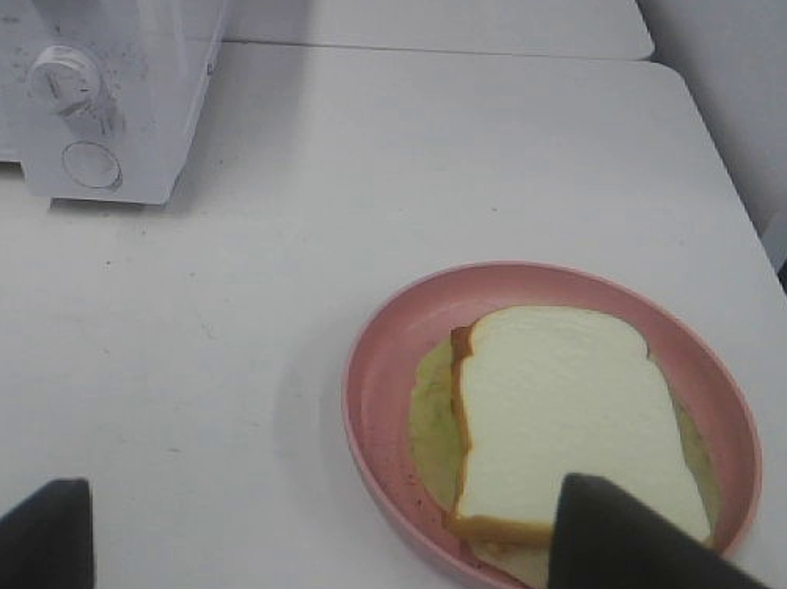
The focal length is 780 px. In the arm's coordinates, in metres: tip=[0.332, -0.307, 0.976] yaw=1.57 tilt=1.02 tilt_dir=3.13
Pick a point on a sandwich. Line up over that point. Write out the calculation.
Sandwich: at (561, 413)
Going straight down, the gripper lands: below the picture
Error right in the picture ≈ 0.124 m
Error up in the picture ≈ 0.146 m
Picture right, in the arm's axes = (cos(yaw), sin(yaw)) = (cos(1.57), sin(1.57)) = (0.001, 1.000)
Picture up, in the arm's axes = (-sin(yaw), cos(yaw)) = (-1.000, 0.001)
Move = error right × picture right + error up × picture up = 0.124 × (0.001, 1.000) + 0.146 × (-1.000, 0.001) = (-0.146, 0.124) m
New position = tip + move = (0.332, -0.307) + (-0.146, 0.124) = (0.186, -0.183) m
Length of the move = √((-0.146)² + 0.124²) = 0.192 m
Lined up already (within 0.02 m)? 0.192 ≥ 0.02, so no
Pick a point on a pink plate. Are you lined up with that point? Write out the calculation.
Pink plate: at (387, 376)
Going straight down, the gripper lands: below the picture
Error right in the picture ≈ 0.048 m
Error up in the picture ≈ 0.197 m
Picture right, in the arm's axes = (cos(yaw), sin(yaw)) = (cos(1.57), sin(1.57)) = (0.001, 1.000)
Picture up, in the arm's axes = (-sin(yaw), cos(yaw)) = (-1.000, 0.001)
Move = error right × picture right + error up × picture up = 0.048 × (0.001, 1.000) + 0.197 × (-1.000, 0.001) = (-0.197, 0.048) m
New position = tip + move = (0.332, -0.307) + (-0.197, 0.048) = (0.135, -0.259) m
Length of the move = √((-0.197)² + 0.048²) = 0.203 m
Lined up (within 0.02 m)? 0.203 ≥ 0.02, so no
